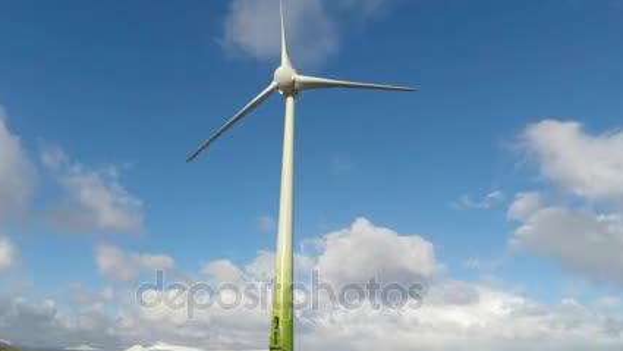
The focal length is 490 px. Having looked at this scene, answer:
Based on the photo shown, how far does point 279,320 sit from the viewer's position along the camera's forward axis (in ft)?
217

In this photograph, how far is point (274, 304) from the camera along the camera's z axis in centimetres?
6715

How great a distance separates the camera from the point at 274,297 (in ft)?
222

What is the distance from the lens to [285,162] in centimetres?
7443

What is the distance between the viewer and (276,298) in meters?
67.2

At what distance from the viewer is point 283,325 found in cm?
6602
